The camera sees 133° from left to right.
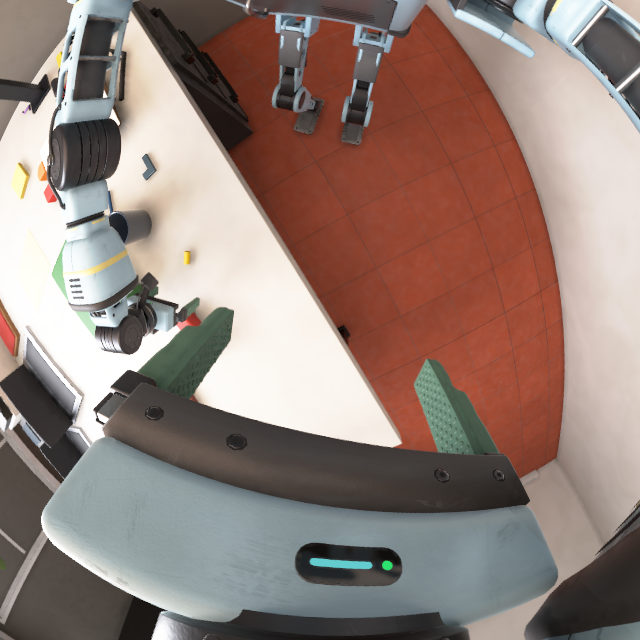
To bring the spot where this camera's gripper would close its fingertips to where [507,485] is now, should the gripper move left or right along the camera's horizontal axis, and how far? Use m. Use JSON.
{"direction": "right", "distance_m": 0.047}

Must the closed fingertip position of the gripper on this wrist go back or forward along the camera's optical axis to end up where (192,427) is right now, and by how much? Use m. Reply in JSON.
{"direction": "back", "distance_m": 0.098}

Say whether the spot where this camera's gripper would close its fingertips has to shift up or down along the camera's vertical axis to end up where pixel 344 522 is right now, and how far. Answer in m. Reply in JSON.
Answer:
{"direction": "down", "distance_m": 0.021}

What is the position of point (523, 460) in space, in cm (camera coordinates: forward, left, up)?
(195.7, -201.3, -139.0)

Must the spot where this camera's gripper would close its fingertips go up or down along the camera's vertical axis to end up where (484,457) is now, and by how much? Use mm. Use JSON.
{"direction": "down", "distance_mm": 24}

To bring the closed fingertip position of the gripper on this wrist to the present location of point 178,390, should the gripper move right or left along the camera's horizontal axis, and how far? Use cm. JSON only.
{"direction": "left", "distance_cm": 5.6}

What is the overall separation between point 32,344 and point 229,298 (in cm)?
107.5

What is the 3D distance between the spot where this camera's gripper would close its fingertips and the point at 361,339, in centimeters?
137.8

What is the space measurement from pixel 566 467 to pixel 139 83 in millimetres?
3922

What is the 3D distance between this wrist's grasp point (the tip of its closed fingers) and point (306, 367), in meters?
0.560

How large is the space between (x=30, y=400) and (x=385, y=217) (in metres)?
1.989

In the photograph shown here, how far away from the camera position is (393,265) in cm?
133.4

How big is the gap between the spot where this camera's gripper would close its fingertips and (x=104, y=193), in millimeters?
392

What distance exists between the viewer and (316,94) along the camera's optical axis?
3.311ft

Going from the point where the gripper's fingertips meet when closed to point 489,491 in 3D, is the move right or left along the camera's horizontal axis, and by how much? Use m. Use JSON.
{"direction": "right", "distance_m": 0.039}

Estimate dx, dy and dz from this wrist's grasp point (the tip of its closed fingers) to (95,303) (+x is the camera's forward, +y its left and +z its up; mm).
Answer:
(154, 329, 41)

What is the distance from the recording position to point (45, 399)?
0.841 metres

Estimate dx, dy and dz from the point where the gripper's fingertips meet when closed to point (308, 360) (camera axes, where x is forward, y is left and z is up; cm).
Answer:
(54.0, 3.4, -8.5)

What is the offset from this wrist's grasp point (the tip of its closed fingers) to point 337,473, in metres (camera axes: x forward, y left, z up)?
(-0.098, 0.001, -0.016)

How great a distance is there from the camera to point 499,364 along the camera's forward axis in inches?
60.27
